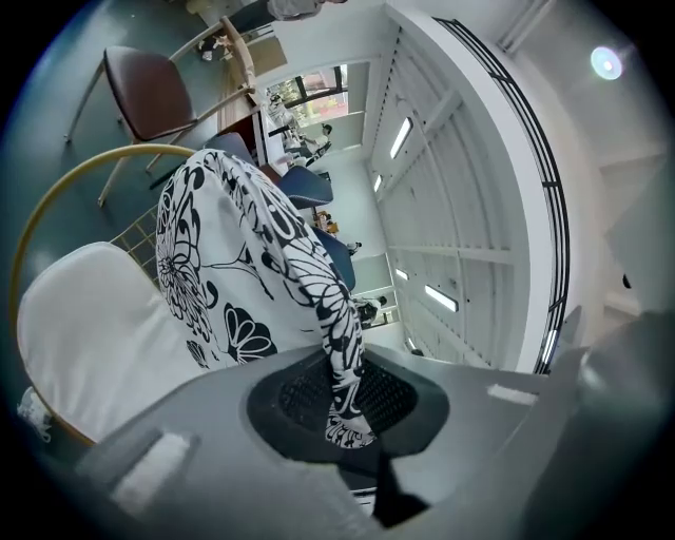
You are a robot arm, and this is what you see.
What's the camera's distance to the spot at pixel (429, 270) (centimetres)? approx. 342.1 cm
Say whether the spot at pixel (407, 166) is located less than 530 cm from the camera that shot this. yes
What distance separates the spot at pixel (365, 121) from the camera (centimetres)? approx. 341.3 cm
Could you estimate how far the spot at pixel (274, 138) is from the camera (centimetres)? approx. 101.0 cm
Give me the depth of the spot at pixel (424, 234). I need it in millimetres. approx. 3289 mm
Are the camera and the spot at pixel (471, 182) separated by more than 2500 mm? no
